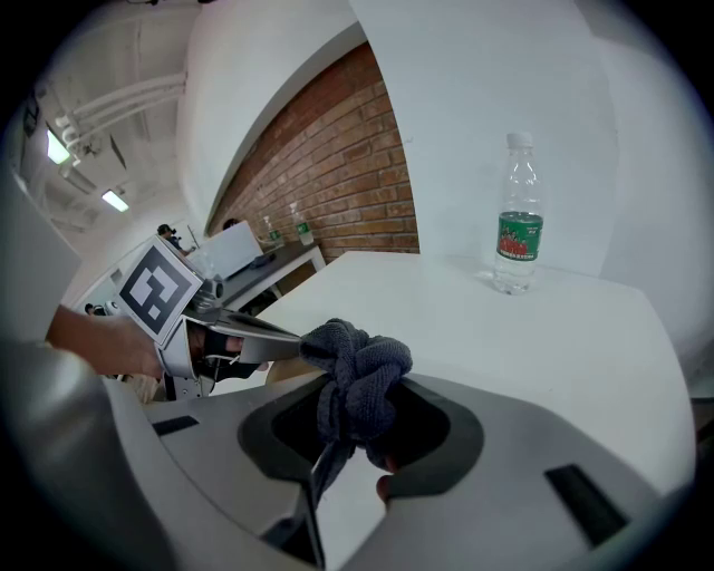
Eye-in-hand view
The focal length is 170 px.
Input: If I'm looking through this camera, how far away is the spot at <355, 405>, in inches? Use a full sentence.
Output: Relative to the camera, the spot at <355, 405> sits at a depth of 3.0 inches.
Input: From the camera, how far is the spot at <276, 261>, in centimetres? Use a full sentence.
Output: From the lens, the spot at <276, 261> is about 79.5 centimetres away.
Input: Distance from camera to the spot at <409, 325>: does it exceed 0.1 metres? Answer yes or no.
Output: Yes
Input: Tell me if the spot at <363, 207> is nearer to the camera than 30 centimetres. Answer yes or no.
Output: No
